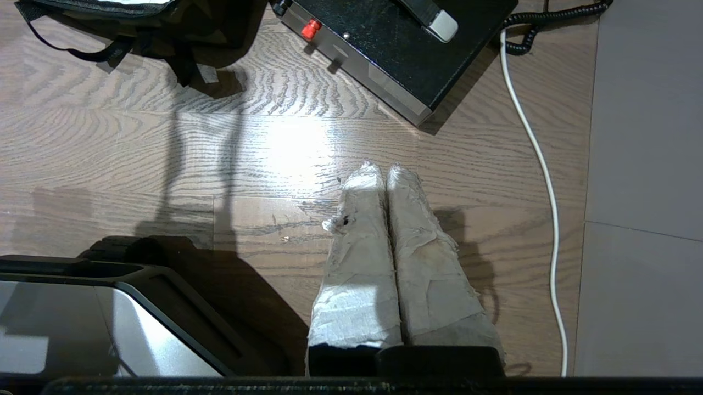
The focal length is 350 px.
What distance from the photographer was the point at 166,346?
0.360 m

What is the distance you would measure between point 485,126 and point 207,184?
46.1 cm

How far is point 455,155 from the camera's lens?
56.8 centimetres

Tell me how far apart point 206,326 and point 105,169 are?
351 mm

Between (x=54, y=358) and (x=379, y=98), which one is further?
(x=379, y=98)

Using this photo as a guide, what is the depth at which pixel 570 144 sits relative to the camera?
0.565 m

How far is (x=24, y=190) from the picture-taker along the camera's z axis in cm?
58.2

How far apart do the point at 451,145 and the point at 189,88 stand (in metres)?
0.433

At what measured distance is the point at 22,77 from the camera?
0.573 m

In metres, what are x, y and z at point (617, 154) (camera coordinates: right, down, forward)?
(0.383, -0.067, 0.506)

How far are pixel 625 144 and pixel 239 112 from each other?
1.886ft

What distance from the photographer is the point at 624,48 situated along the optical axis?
0.497 meters

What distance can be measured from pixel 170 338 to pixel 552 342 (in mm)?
579

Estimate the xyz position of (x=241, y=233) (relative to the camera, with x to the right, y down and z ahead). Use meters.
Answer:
(-0.182, 0.053, 0.580)

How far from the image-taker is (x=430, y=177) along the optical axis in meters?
0.571

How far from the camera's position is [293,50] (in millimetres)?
565

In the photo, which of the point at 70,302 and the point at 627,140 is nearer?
the point at 70,302

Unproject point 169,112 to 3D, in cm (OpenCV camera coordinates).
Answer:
(-29.6, -14.4, 57.1)

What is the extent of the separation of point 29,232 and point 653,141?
93.8cm

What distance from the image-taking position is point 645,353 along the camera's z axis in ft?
1.464
